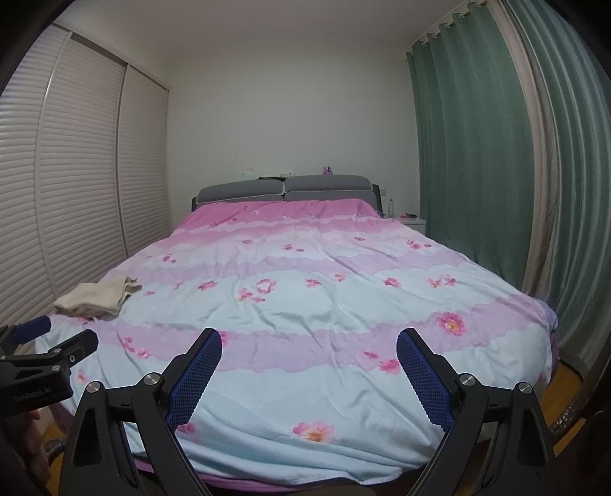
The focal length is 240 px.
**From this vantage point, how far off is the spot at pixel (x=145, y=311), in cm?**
about 58.5cm

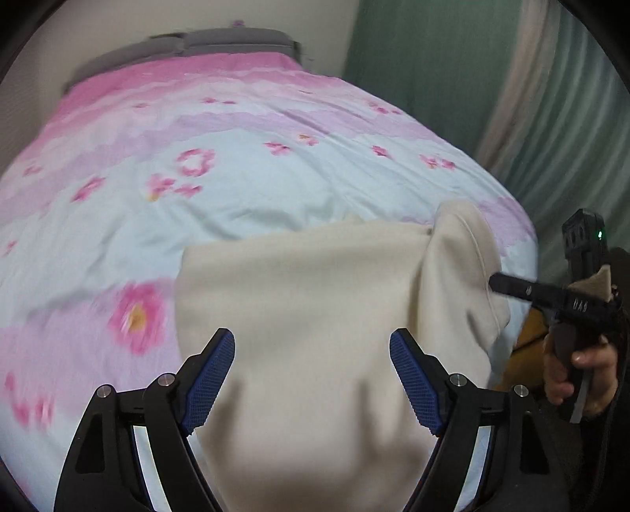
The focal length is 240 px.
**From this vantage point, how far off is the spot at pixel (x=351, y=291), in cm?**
about 20.8cm

